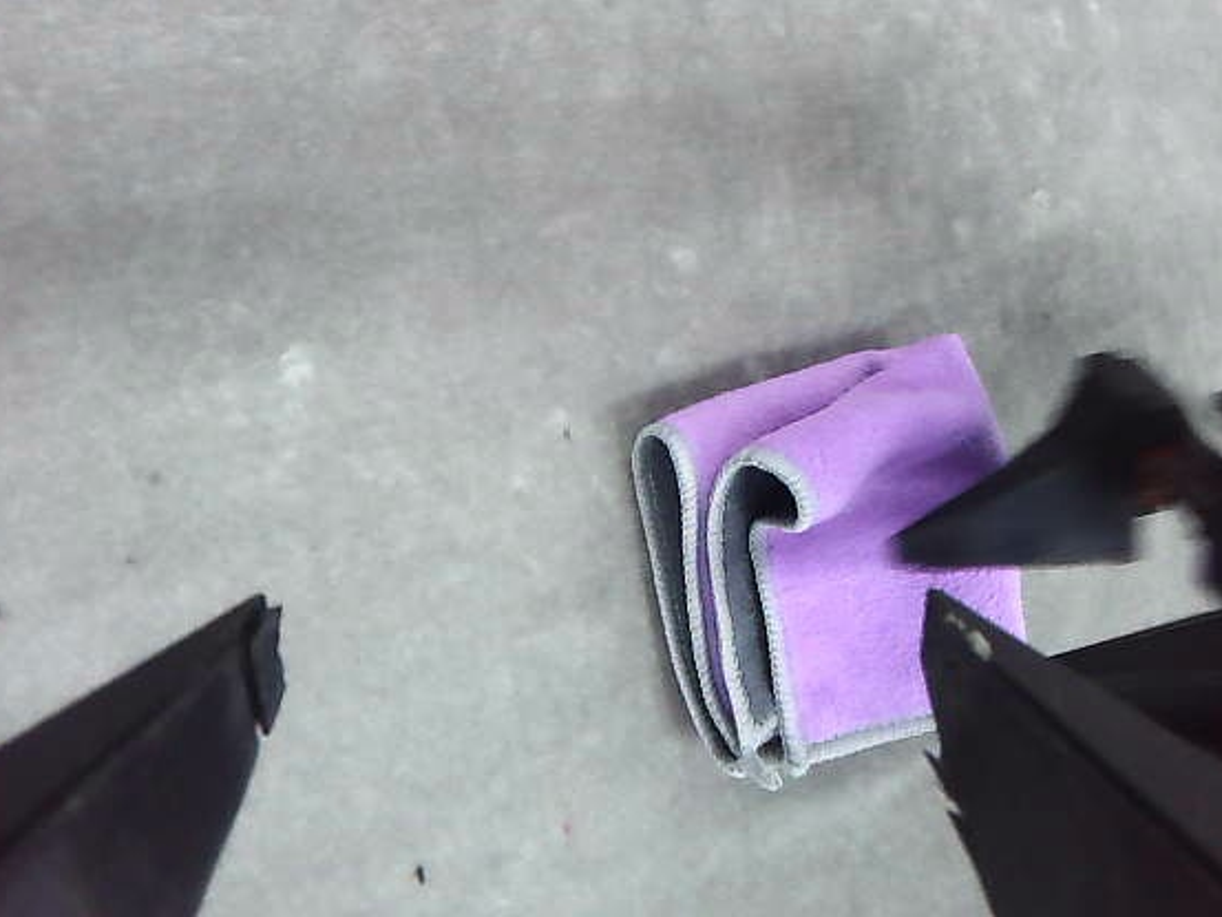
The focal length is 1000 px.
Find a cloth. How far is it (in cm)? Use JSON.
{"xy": [805, 509], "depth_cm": 26.1}
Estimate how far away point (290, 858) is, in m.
0.25
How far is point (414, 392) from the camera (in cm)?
27.8
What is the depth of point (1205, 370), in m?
0.45
